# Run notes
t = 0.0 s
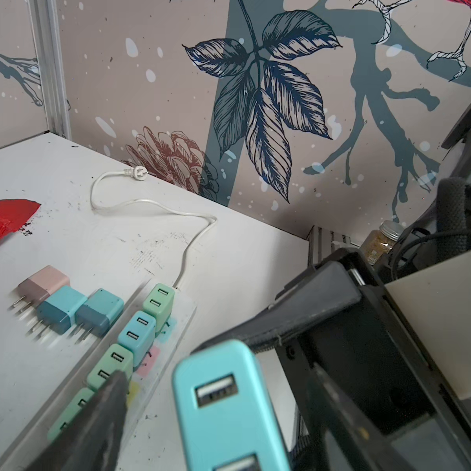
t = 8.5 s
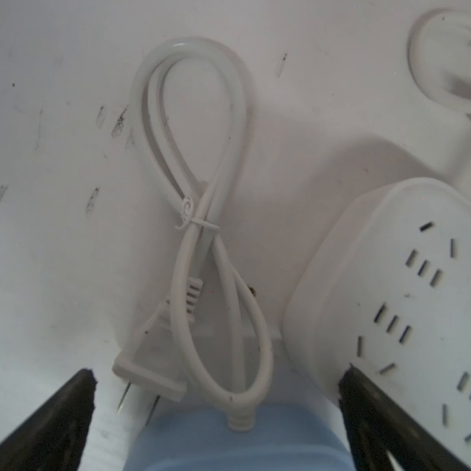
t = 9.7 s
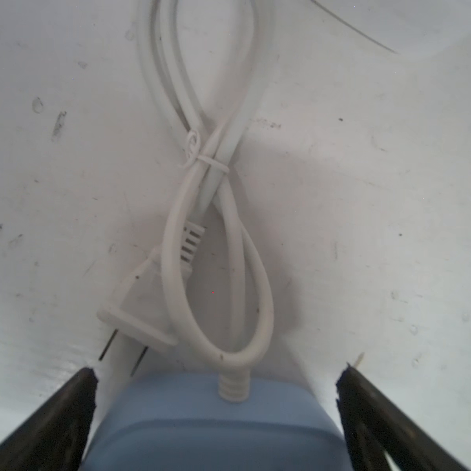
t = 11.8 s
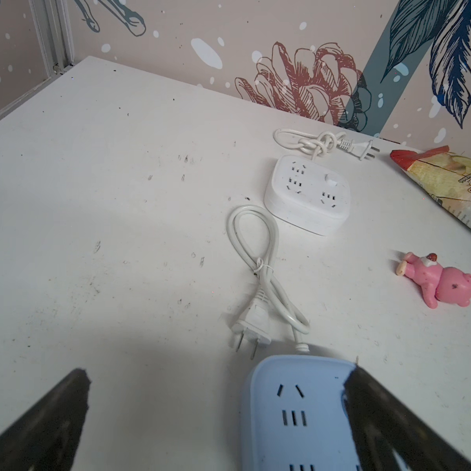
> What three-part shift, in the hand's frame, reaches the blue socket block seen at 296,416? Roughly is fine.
0.05 metres right, 0.09 metres down, 0.04 metres forward
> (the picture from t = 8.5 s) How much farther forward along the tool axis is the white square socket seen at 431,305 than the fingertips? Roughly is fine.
Approximately 0.02 metres
